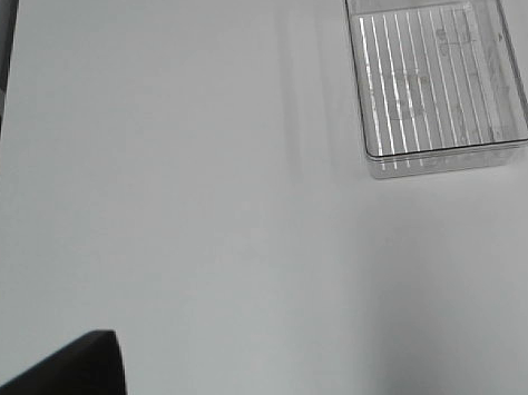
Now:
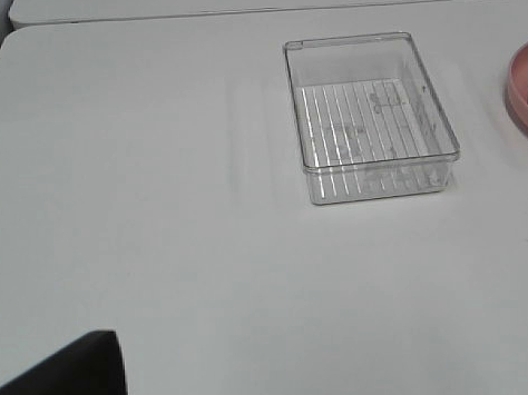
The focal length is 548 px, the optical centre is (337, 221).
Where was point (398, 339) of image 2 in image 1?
[454, 335]
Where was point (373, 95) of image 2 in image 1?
[440, 29]
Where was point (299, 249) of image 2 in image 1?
[360, 233]
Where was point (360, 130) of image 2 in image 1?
[423, 80]
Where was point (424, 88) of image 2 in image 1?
[500, 37]
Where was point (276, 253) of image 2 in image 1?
[338, 236]
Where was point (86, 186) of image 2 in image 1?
[146, 152]
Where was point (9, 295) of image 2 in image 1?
[95, 277]
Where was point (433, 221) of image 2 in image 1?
[496, 202]
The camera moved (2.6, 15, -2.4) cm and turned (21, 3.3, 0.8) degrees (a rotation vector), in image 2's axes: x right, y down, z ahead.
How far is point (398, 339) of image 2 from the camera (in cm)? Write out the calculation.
Same point in image 1: (454, 335)
Lens distortion: small
Without the rotation = (454, 335) rotated by (-21, -3.3, -0.8) degrees = (441, 569)
Parallax in y = 569 - 339 = 230 px
Pixels from centre = 569 - 221 = 348 px
Depth = (focal length * move down - pixels from centre * move ahead) / parallax = (548 * 15 - 348 * (-2.4)) / 230 = (8220 - (-835.2)) / 230 = 9055.2 / 230 = 39.4 cm
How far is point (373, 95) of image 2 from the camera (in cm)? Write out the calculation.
Same point in image 1: (440, 29)
Lens distortion: small
Without the rotation = (440, 29) rotated by (-21, -3.3, -0.8) degrees = (401, 237)
Parallax in y = 237 - 95 = 142 px
Pixels from centre = 237 - 221 = 16 px
Depth = (focal length * move down - pixels from centre * move ahead) / parallax = (548 * 15 - 16 * (-2.4)) / 142 = (8220 - (-38.4)) / 142 = 8258.4 / 142 = 58.2 cm
